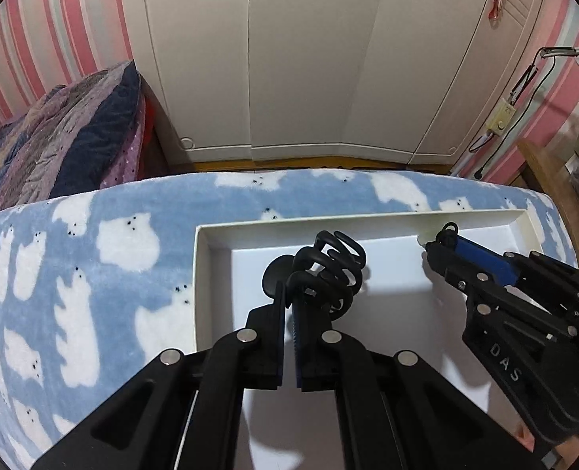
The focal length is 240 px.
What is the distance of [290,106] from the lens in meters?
0.846

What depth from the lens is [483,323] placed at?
0.068 metres

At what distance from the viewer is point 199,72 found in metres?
0.656

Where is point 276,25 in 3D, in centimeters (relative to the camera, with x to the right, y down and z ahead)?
(-3.9, -64.1, 54.4)

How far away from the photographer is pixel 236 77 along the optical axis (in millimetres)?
701

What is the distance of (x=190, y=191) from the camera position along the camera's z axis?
0.182 meters

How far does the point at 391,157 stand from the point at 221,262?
1.189 metres

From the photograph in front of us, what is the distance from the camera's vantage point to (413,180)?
21.6cm

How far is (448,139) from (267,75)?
3.104ft

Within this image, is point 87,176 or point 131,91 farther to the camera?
point 131,91

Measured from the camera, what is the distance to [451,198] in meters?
0.213

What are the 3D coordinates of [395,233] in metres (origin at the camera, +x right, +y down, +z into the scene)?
(0.081, -0.001, 0.175)

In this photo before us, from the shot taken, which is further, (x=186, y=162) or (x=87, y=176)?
(x=186, y=162)

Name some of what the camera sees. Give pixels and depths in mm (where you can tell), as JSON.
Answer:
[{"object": "purple quilt", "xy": [50, 135]}, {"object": "wooden shelf", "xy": [549, 174]}, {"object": "white tray", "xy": [217, 229], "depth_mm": 137}]

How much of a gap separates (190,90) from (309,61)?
43.1 centimetres

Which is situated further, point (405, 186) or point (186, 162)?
point (186, 162)

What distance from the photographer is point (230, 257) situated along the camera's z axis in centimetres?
16.0

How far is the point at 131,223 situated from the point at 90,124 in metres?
0.670
